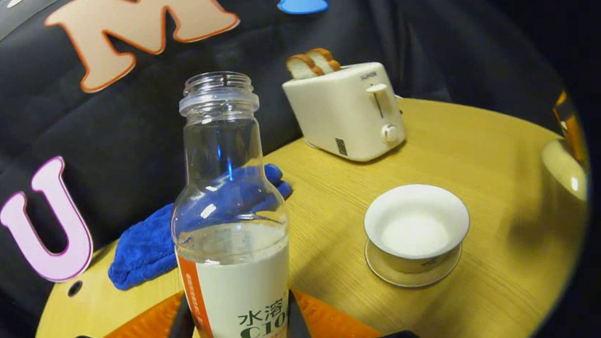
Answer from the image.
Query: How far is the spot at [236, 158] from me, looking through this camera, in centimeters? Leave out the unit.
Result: 9.5
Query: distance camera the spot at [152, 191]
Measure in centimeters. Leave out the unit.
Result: 42.1
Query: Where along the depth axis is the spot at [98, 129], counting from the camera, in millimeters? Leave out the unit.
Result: 318
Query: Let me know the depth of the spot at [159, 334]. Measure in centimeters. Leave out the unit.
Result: 6.2
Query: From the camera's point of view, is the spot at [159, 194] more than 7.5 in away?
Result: yes
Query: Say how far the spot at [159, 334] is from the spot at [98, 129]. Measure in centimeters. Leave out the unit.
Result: 45.1
